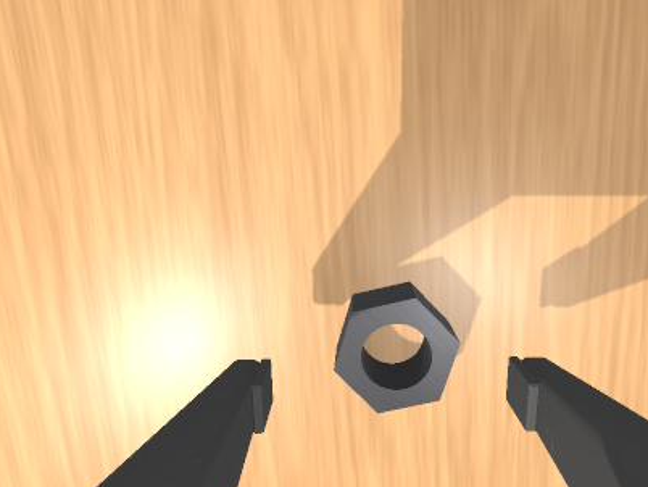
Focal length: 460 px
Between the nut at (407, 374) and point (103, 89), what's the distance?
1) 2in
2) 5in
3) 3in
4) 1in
2)

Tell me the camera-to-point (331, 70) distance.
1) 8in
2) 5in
2)

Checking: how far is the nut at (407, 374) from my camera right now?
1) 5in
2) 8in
1)

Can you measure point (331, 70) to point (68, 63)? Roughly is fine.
3in.

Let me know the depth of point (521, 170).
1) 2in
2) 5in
2)

